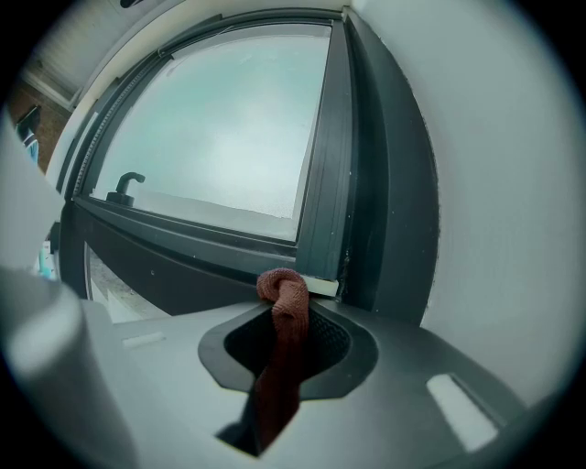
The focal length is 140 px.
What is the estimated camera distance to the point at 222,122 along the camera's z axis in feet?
0.67

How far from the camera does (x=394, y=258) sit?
64mm

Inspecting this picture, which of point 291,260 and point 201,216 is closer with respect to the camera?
point 291,260

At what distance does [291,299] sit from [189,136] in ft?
1.08

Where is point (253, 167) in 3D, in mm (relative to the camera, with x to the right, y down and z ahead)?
(-60, -94, 193)

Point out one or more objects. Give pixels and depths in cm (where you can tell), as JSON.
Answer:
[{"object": "frosted glass", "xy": [230, 128]}, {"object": "dark red woven cloth", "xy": [285, 307], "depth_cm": 8.1}, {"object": "small pale strip", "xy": [324, 287], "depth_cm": 8.7}]

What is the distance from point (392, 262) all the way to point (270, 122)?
0.26 m

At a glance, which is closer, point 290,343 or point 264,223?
point 290,343

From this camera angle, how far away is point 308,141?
0.19 meters

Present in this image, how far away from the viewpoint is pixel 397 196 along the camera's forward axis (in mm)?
67

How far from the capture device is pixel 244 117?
7.99 inches

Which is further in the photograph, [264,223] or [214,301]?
[264,223]

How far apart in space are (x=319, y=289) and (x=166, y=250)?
0.470 feet

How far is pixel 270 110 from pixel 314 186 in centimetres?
22.2

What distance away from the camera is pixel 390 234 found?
6.4 cm

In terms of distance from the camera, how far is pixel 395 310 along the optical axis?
0.06 metres

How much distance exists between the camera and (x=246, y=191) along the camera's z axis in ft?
0.62

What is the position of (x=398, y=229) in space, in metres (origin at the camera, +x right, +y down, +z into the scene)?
(0.058, 0.000, 0.065)
